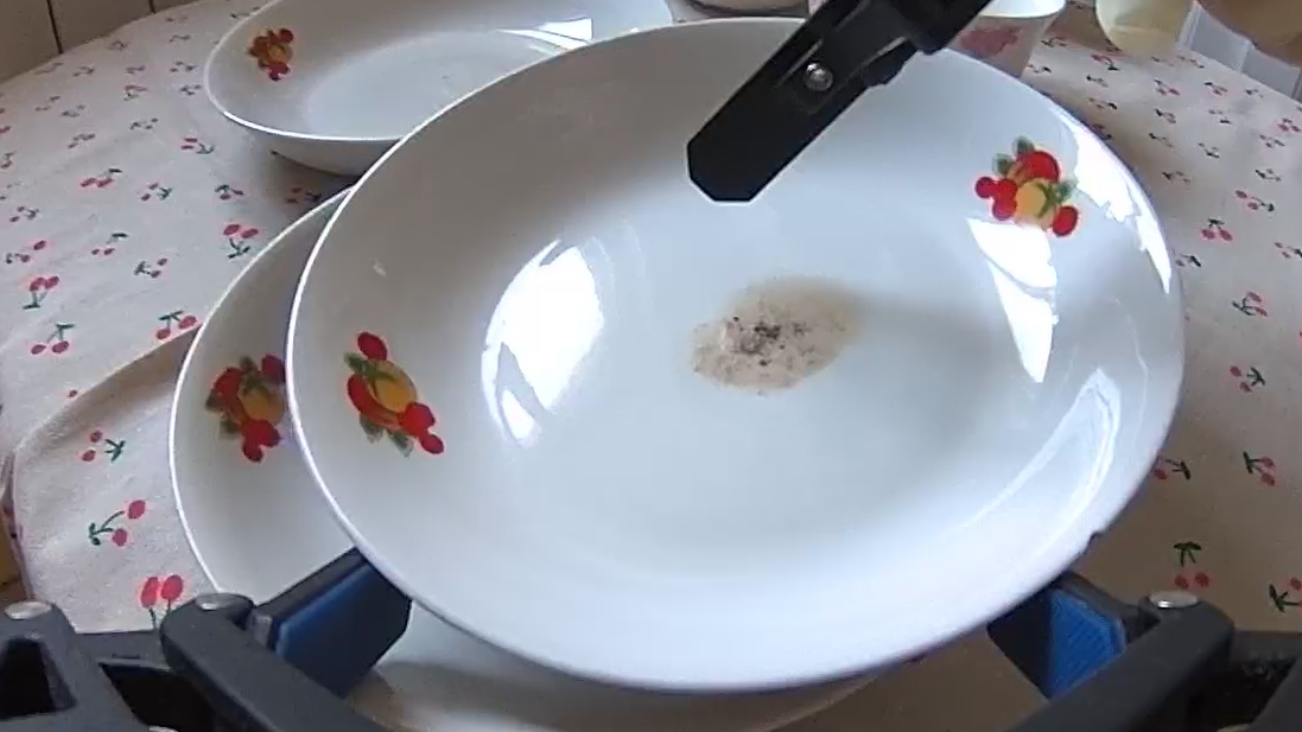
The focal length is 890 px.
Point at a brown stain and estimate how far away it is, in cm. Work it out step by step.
Pixel: (735, 368)
Edges: (717, 382), (839, 288)
Size in pixels = sqrt((839 - 717)**2 + (382 - 288)**2) = 154 px
True size ~ 3.3 cm
Depth = focal length * true size / size in pixels = 890 * 3.3 / 154 = 19.1 cm
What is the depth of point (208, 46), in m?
0.371
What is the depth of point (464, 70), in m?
0.351
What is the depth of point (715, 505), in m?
0.160
